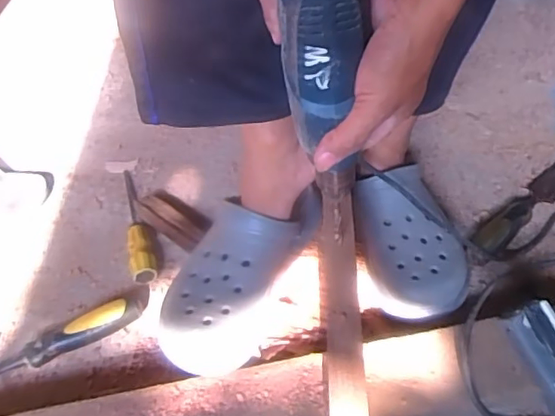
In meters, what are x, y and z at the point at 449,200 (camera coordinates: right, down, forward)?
(0.233, -0.013, 0.741)

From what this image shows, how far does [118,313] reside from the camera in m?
0.648

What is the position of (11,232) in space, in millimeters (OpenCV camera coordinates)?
(-365, 31, 771)

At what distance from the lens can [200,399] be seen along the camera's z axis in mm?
568

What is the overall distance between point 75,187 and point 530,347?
0.632m

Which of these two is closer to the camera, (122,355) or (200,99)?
(200,99)

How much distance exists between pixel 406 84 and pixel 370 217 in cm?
31.8

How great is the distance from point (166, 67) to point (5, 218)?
423 mm

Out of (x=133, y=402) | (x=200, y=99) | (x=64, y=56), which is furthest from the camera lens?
(x=64, y=56)

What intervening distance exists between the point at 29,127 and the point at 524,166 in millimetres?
1003

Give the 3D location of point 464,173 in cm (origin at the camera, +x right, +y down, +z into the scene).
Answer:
(26.2, -5.0, 76.3)

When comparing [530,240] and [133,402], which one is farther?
[530,240]

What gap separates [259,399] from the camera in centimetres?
56.4

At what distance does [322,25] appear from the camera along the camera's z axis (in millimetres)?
337

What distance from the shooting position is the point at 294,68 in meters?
0.372

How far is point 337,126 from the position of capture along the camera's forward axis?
0.377 m

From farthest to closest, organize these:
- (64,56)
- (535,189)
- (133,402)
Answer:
(64,56) → (535,189) → (133,402)

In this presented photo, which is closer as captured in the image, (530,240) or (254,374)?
(254,374)

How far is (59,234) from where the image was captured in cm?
77.6

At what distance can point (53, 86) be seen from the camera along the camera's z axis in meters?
1.288

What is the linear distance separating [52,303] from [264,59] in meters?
0.428

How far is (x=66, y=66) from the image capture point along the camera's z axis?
52.46 inches

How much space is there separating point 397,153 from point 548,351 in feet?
0.883
